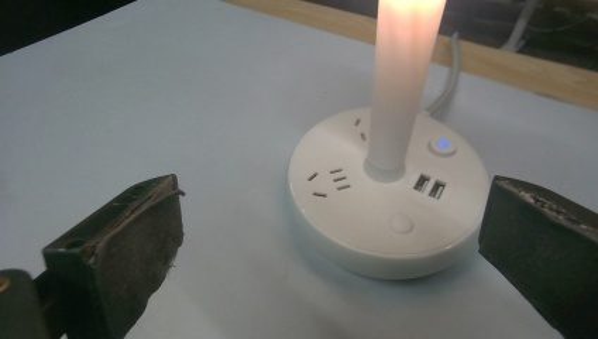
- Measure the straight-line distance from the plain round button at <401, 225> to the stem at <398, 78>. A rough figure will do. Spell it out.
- Seven centimetres.
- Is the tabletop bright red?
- No, it's a pale bluish white.
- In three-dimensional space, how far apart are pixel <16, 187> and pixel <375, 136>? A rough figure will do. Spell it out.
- Twenty-seven centimetres.
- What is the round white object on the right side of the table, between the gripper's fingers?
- It is a power strip base with outlets and USB ports, with a lit lamp stem rising from it.
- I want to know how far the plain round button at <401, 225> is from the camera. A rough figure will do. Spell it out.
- Sixteen centimetres.
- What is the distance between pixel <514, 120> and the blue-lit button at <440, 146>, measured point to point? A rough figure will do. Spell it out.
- Eleven centimetres.
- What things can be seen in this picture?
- A white lamp with sockets, a cable, a pale table with a wooden edge, and dark gripper fingers.
